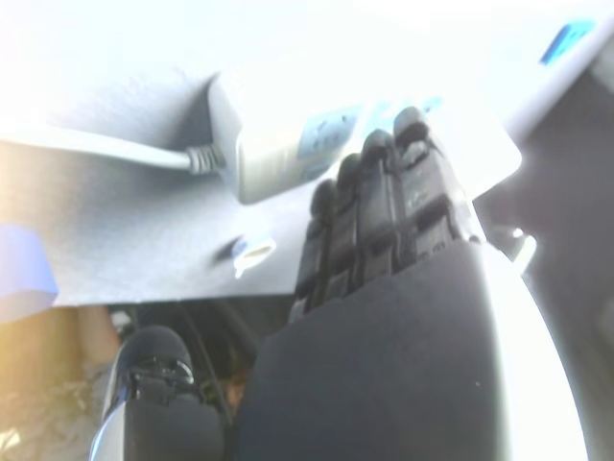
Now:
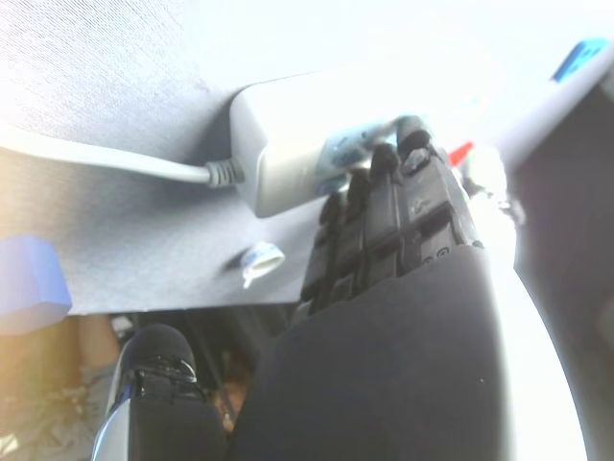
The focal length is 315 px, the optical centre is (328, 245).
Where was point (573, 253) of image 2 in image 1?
[565, 238]
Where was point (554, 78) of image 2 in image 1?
[542, 61]
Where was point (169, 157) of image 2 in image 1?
[149, 142]
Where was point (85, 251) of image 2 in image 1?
[72, 240]
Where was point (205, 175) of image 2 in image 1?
[186, 160]
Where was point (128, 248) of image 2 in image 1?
[115, 237]
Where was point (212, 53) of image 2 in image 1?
[185, 36]
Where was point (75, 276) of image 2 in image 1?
[63, 265]
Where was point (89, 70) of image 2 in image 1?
[62, 55]
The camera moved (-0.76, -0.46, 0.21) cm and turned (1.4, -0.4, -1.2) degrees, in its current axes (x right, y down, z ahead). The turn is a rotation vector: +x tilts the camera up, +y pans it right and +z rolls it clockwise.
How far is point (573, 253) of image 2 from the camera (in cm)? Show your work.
In image 1: (565, 238)
Lens distortion: small
With the camera's turn undone = (565, 238) rotated by (-1.4, 0.4, 1.2) degrees = (568, 251)
Disparity in x = 568 − 573 = -5 px, too small to triangulate
Estimated depth ≈ 66.2 cm
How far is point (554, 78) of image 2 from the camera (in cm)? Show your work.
In image 1: (542, 61)
Lens distortion: small
With the camera's turn undone = (542, 61) rotated by (-1.4, 0.4, 1.2) degrees = (546, 75)
Disparity in x = 546 − 554 = -8 px, too small to triangulate
Estimated depth ≈ 34.4 cm
